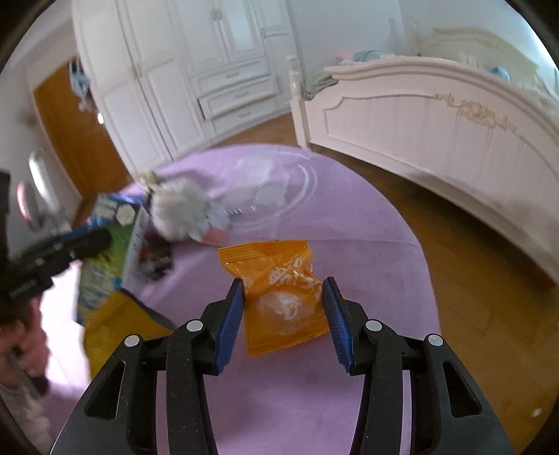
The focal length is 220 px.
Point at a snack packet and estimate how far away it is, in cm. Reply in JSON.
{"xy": [280, 291], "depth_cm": 11.4}
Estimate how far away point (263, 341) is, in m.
0.107
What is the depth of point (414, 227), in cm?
82.8
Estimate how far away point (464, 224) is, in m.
0.764
